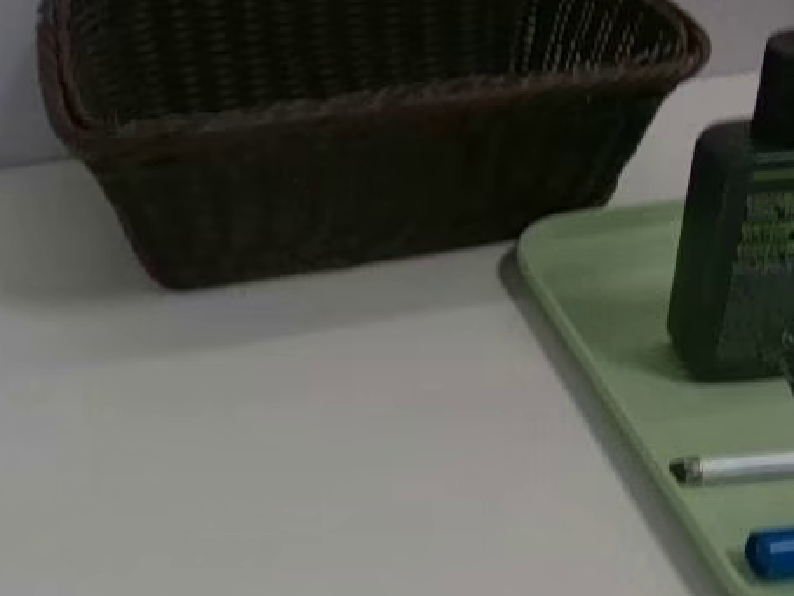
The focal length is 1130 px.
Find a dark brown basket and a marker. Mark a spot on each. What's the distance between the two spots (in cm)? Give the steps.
Dark brown basket: at (345, 105), depth ≈ 45.9 cm
Marker: at (787, 549), depth ≈ 36.0 cm
Offset in the image plane ≈ 21.4 cm
Depth offset = 45.9 - 36.0 = 9.9 cm
Straight-line distance = sqrt(offset in the image plane^2 + depth offset^2) = sqrt(21.4^2 + 9.9^2) = 23.6 cm
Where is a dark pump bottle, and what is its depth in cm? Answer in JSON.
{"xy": [787, 166], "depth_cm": 39.4}
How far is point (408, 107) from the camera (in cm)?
45.9
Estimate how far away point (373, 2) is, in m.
0.622
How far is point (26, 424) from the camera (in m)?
0.466
